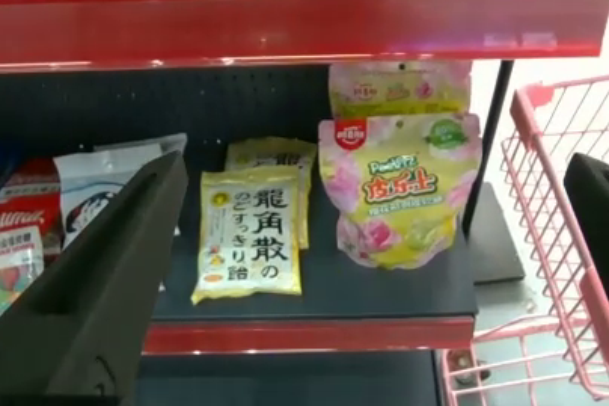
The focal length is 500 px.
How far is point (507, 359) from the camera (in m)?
1.066
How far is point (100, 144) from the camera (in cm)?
76.3
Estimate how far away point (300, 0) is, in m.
0.258
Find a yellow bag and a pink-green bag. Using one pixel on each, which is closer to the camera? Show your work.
Yellow bag: pixel (250, 234), depth: about 62.6 cm
Pink-green bag: pixel (401, 178), depth: about 53.0 cm
Depths: 53.0 < 62.6
Answer: pink-green bag
